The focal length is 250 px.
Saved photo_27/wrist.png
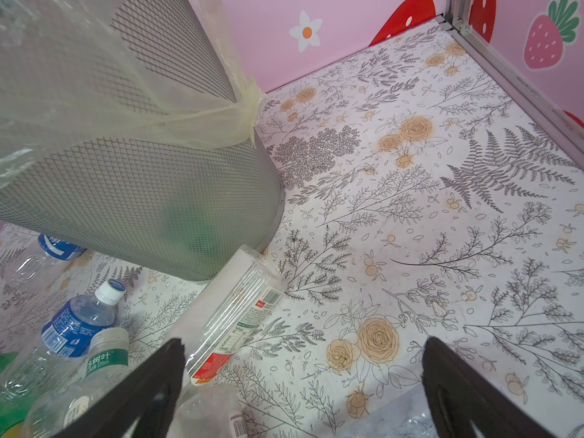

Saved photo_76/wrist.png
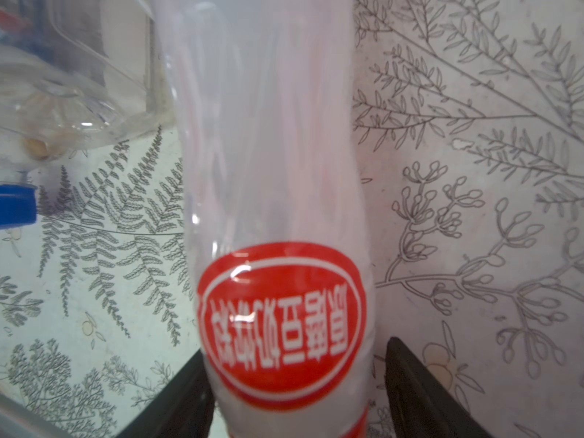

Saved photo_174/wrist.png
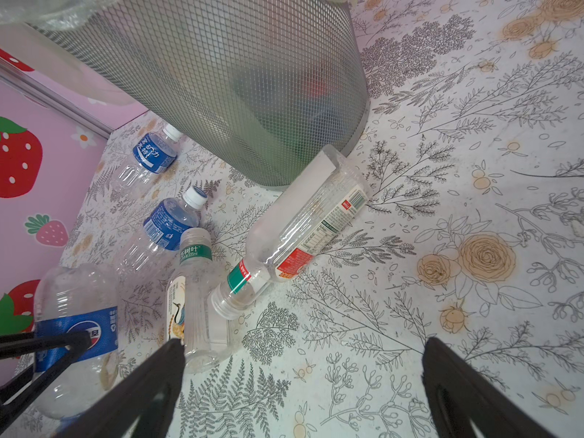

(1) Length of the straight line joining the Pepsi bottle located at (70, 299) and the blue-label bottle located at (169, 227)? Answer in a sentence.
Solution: The real-world distance between the Pepsi bottle located at (70, 299) and the blue-label bottle located at (169, 227) is approximately 133 mm.
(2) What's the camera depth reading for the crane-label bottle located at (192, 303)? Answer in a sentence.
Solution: The distance between the lens and the crane-label bottle located at (192, 303) is 279 mm.
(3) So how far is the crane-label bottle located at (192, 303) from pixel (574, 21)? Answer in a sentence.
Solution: Taking depth into account, the crane-label bottle located at (192, 303) and pixel (574, 21) are 478 mm apart.
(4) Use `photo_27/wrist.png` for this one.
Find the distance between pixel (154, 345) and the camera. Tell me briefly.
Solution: The camera is separated from pixel (154, 345) by 341 mm.
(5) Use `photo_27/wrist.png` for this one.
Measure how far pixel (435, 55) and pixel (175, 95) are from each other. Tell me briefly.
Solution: The straight-line distance between pixel (435, 55) and pixel (175, 95) is 428 mm.
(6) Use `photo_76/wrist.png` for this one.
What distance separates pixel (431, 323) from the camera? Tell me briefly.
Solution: The camera's distance to pixel (431, 323) comes out to 94 mm.
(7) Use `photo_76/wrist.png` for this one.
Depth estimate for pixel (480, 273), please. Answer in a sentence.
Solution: The estimated depth of pixel (480, 273) from the camera is 90 mm.
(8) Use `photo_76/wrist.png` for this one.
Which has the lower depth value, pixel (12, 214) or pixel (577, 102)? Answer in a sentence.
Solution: Measured from the camera, the closer of pixel (12, 214) and pixel (577, 102) is pixel (577, 102).
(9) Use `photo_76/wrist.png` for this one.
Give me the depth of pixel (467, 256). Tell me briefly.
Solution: The depth of pixel (467, 256) is 91 mm.
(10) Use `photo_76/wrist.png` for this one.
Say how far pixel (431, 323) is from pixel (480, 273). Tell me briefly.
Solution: From pixel (431, 323) to pixel (480, 273) it is 26 mm.
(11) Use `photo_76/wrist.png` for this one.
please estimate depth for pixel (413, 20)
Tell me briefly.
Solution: The distance from the camera to pixel (413, 20) is 97 mm.
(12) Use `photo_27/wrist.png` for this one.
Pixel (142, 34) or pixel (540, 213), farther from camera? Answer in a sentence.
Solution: Looking at pixel (142, 34) and pixel (540, 213), the one further back is pixel (540, 213).
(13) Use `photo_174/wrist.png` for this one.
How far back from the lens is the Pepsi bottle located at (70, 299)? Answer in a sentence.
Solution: Relative to the camera, the Pepsi bottle located at (70, 299) sits at a depth of 255 mm.
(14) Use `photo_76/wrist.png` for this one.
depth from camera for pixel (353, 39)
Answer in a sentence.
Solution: Relative to the camera, pixel (353, 39) sits at a depth of 102 mm.
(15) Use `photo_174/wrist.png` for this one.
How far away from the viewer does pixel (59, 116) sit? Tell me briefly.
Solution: The z-distance from the camera to pixel (59, 116) is 736 mm.
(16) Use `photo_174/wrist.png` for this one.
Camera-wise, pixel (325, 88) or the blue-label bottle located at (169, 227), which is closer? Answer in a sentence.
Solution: Of pixel (325, 88) and the blue-label bottle located at (169, 227), the camera is closer to pixel (325, 88).
